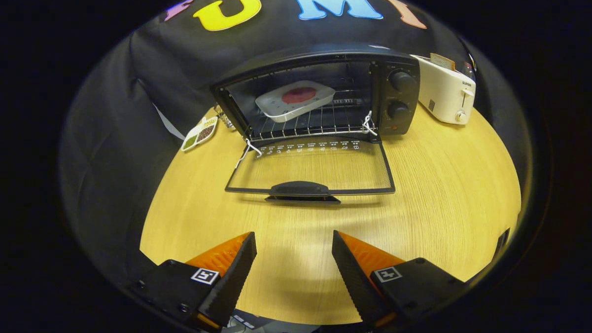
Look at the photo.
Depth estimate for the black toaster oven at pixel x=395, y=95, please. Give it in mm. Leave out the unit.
187
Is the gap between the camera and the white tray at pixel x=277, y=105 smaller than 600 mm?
Yes.
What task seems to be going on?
Using a toaster oven
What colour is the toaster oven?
The toaster oven is black.
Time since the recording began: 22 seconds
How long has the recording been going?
The recording has been going for 22 seconds.
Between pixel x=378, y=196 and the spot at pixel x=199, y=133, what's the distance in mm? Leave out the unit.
597
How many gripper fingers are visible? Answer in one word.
Two
